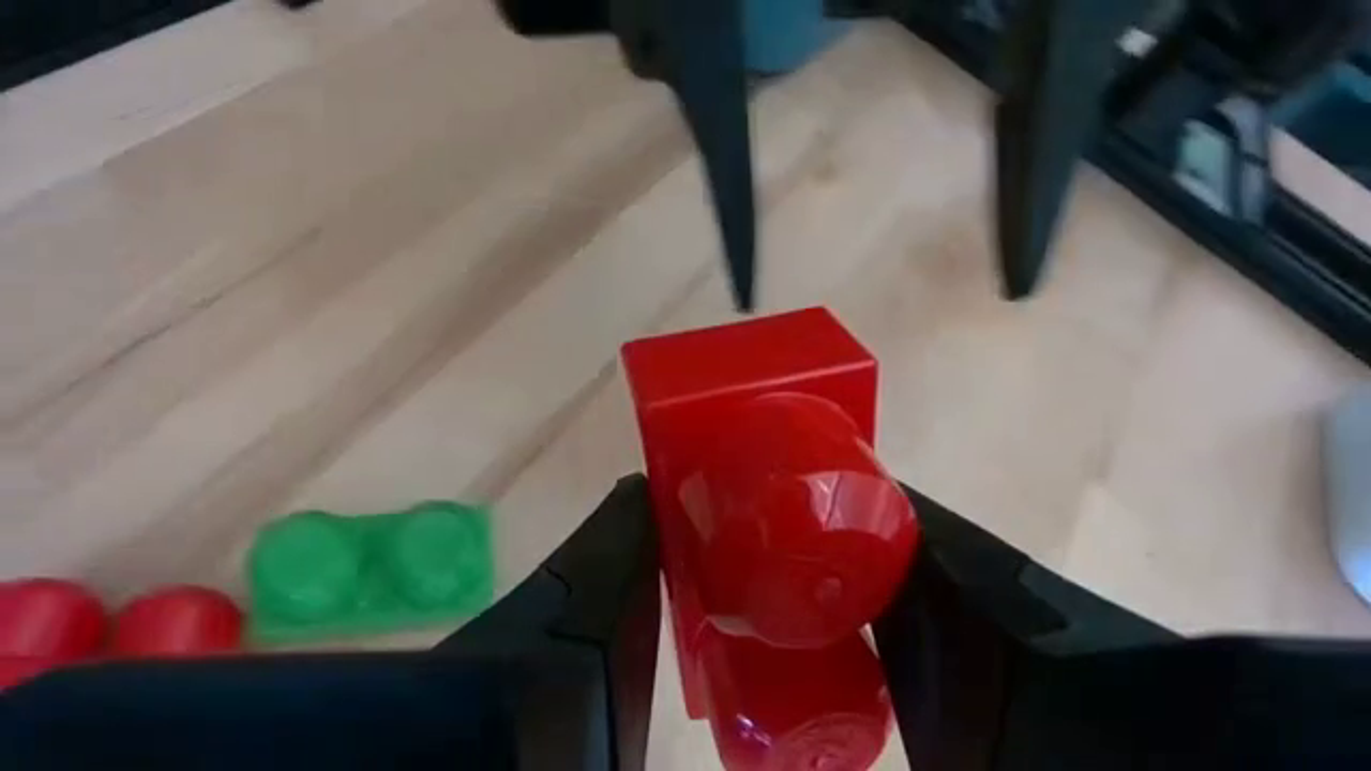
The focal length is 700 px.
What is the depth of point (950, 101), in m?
0.408
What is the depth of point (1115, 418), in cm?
32.8
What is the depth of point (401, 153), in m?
0.282
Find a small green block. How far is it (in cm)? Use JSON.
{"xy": [373, 575], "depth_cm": 18.3}
